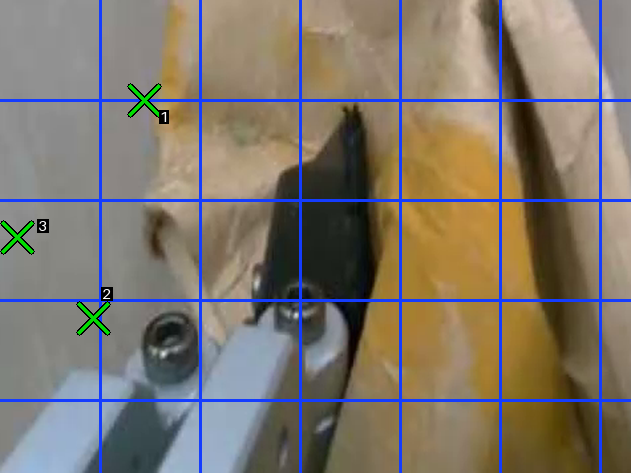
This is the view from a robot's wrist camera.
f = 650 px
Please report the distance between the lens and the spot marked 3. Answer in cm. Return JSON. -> {"value_cm": 25.5}
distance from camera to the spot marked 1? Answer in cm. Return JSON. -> {"value_cm": 27.8}
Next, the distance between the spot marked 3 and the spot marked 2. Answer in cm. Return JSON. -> {"value_cm": 4.3}
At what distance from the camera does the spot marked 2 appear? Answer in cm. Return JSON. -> {"value_cm": 24.0}
